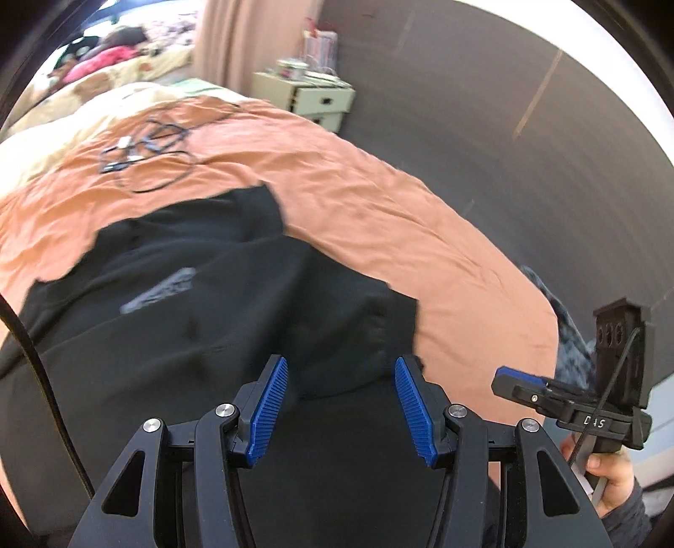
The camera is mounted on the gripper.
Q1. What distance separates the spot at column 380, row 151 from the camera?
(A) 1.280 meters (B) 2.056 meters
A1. A

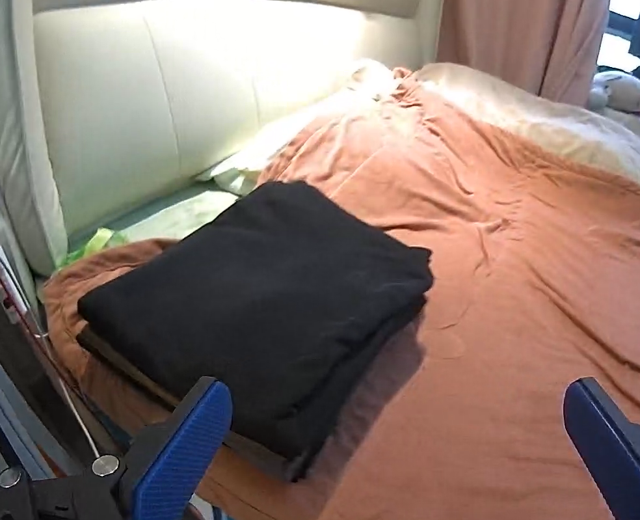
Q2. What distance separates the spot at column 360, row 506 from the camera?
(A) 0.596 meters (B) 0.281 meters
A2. B

